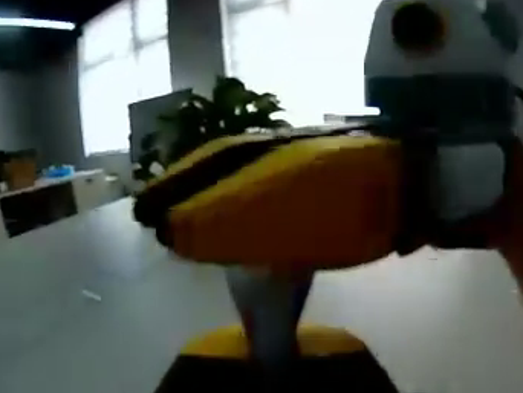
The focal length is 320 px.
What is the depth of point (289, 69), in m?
2.38
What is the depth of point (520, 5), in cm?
150.2
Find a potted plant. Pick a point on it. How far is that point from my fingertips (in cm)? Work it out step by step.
Where the fingertips would meet: at (269, 305), depth ≈ 12.4 cm
Potted plant: at (220, 109), depth ≈ 76.4 cm
Ahead = object depth - fingertip depth = 76.4 - 12.4 = 64.0 cm
Right of the fingertips ≈ -13.2 cm
Down from the fingertips ≈ -22.8 cm
Total distance = sqrt(ahead^2 + right^2 + down^2) = sqrt(64.0^2 + (-13.2)^2 + (-22.8)^2) = 69.2 cm
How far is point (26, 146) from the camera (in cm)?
364.7
